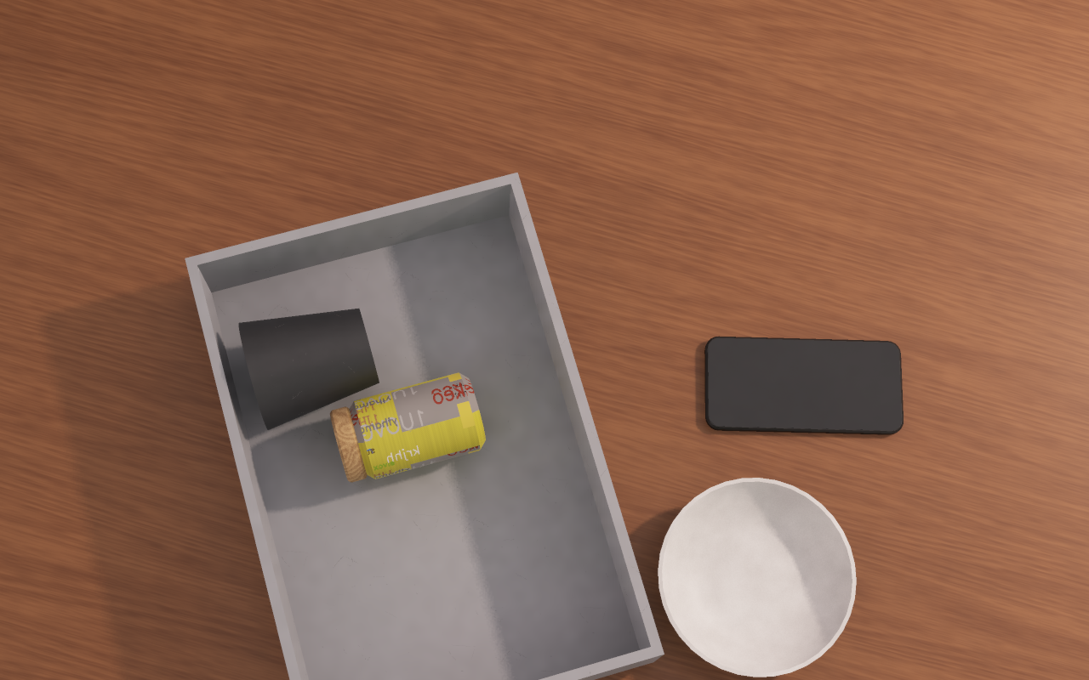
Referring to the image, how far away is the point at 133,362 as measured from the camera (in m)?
1.326

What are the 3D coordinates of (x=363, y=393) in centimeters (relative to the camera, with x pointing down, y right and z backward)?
(4.2, -14.1, -132.4)

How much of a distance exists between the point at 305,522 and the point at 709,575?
0.312 m

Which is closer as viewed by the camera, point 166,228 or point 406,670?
point 406,670

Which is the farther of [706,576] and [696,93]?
[696,93]

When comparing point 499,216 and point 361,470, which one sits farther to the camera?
point 499,216

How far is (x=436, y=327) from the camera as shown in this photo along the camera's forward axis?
4.397 feet

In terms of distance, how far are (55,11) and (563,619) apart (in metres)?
0.650

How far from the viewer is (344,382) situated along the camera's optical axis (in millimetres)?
1264

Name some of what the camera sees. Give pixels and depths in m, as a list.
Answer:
- phone (803, 385): 1.335 m
- bowl (756, 577): 1.298 m

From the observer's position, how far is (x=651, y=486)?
1.317 m

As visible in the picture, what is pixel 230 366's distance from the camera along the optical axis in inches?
52.17

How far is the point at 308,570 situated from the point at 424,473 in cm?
11.5

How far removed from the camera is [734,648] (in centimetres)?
127.5

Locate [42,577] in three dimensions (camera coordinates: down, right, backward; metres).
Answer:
(0.180, -0.379, -1.280)

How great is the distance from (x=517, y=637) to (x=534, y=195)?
0.356 m

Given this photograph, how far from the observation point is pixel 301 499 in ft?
4.266

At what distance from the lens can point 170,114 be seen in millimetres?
1381
